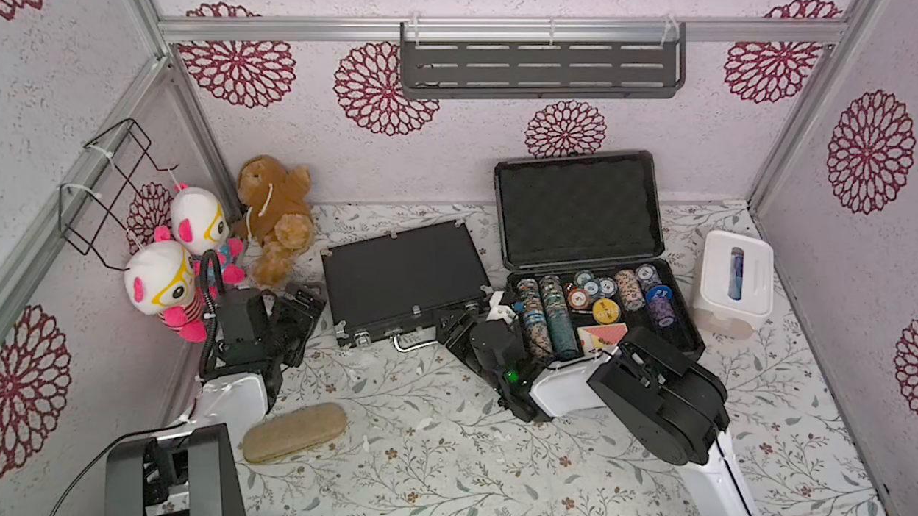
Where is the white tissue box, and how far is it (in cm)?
(736, 276), 104.8 cm
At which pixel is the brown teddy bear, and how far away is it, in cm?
(275, 210), 111.2 cm
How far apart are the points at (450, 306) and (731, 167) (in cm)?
71.8
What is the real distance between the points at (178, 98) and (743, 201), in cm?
121.2
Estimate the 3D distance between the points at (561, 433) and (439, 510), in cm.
23.1
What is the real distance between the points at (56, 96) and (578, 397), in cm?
79.9
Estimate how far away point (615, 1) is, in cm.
93.1
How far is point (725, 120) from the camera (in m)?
1.122
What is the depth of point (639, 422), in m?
0.572
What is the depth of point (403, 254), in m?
1.084
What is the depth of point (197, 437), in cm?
48.1
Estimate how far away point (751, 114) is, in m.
1.112
